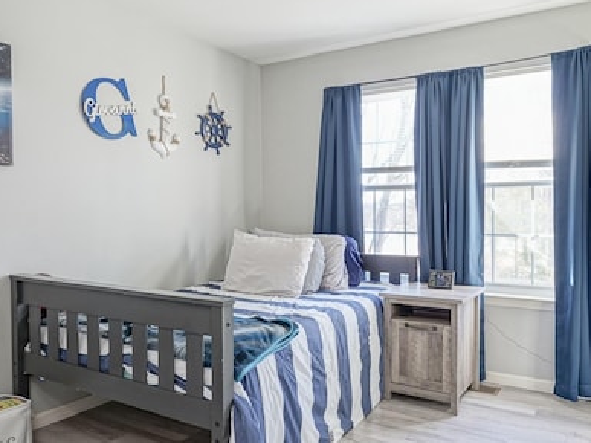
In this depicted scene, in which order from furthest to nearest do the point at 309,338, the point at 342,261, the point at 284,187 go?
the point at 284,187 → the point at 342,261 → the point at 309,338

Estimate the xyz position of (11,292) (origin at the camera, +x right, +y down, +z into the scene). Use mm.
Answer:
(-1429, 359, 2561)

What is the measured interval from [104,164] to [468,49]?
2.44 m

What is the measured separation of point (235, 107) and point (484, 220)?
2.13m

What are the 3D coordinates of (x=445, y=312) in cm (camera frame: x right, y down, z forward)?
(92, 56, 289)

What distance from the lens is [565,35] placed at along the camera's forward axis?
283cm

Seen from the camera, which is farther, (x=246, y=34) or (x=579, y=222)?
(x=246, y=34)

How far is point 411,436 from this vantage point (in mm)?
2440

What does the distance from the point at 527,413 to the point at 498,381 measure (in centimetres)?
44

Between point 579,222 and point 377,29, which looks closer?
point 579,222

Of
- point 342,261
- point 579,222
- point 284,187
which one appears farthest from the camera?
point 284,187

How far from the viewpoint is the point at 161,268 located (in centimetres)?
334

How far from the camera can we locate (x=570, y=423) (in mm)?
2490

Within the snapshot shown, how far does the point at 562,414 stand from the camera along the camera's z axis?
2600 mm

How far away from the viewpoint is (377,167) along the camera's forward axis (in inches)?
143

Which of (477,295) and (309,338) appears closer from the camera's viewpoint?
(309,338)

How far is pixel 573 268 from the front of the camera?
2.76m

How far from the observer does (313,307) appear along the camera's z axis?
2.66 m

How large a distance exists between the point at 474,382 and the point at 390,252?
1.07m

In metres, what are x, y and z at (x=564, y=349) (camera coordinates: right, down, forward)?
(1.61, 0.76, 2.78)

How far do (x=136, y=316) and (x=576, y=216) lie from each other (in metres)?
2.46

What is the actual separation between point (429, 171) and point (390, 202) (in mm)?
451

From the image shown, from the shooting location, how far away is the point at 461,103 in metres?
3.12
